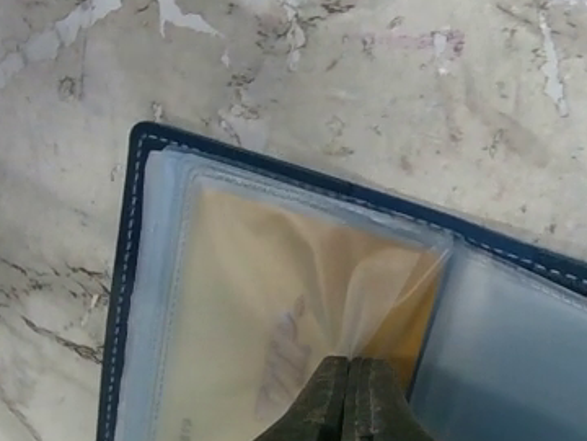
Of the two, the spot at (62, 391) and the spot at (158, 329), which one is farther back?
The spot at (62, 391)
What's the camera depth reading for the spot at (134, 59)?
About 183 millimeters
Compare the depth of the spot at (586, 188) and the spot at (106, 258). Which is farther?
The spot at (106, 258)
Find the distance between the spot at (51, 190) and the camera.
About 204 millimeters
